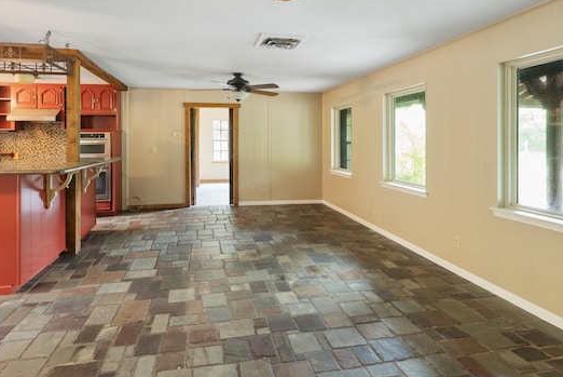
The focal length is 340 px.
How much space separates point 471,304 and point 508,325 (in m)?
0.32

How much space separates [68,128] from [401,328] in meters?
3.92

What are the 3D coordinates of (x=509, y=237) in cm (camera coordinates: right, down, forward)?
(182, 38, 287)

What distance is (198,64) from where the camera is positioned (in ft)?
14.2

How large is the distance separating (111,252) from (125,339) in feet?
6.44

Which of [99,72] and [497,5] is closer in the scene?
[497,5]

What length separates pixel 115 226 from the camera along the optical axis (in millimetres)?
5056

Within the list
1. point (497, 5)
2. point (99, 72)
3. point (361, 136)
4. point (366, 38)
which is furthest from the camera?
point (361, 136)

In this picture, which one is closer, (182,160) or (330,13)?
(330,13)

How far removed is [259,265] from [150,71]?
3226mm

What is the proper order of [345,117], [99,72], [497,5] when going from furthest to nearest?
1. [345,117]
2. [99,72]
3. [497,5]

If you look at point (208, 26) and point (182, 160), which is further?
point (182, 160)

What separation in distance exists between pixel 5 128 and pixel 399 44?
6179mm

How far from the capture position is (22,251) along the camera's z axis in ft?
8.94

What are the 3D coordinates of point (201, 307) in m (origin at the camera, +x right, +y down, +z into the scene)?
(-0.62, 0.90, 2.61)

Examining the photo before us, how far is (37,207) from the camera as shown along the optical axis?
9.80 ft

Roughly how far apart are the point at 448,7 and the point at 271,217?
154 inches

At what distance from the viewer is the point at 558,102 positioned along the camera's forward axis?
8.53 feet

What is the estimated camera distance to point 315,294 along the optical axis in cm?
287

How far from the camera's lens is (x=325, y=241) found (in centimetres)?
440

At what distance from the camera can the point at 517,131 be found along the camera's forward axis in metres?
2.90

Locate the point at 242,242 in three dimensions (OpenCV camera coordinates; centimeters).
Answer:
(-50, 67, 430)

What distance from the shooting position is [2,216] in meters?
2.61
